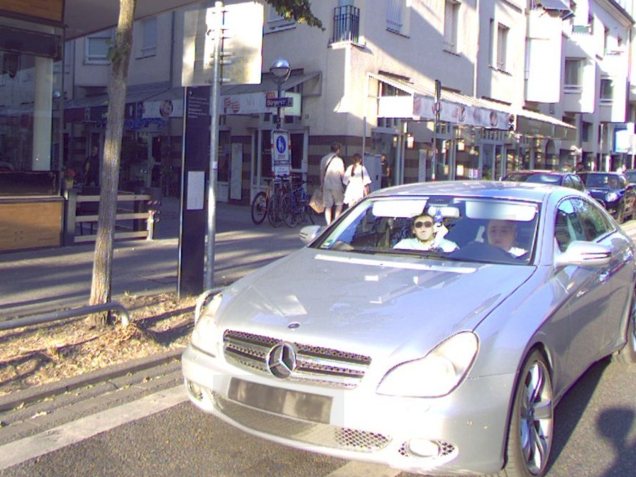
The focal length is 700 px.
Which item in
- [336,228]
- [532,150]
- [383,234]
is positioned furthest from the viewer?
[532,150]

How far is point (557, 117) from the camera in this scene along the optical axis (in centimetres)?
2840

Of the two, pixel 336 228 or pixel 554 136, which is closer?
pixel 336 228

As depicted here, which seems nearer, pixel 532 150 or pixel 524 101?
pixel 524 101

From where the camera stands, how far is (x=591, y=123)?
40.4 m

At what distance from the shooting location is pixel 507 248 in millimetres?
5273

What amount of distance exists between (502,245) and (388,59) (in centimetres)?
1477

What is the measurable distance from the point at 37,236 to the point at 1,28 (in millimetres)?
2890

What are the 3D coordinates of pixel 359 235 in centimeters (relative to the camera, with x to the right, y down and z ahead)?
(30, -3, 560)

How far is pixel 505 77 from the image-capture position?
89.4 ft

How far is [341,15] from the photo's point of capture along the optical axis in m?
18.0

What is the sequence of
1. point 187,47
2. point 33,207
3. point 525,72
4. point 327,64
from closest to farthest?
point 187,47, point 33,207, point 327,64, point 525,72

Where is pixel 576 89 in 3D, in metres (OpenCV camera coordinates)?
(11.91, -6.86, 35.54)

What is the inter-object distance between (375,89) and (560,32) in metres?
14.7

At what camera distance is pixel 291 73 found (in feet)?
61.6

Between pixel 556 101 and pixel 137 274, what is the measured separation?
2921 cm

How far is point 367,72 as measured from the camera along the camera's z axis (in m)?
18.1

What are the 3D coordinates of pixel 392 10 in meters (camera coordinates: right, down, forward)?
(2.03, -6.05, 19.64)

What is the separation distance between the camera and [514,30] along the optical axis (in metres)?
27.9

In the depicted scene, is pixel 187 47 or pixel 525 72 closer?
pixel 187 47

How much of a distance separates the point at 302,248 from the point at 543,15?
27857mm

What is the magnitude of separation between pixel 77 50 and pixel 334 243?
24615mm

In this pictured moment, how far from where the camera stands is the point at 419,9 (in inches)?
806
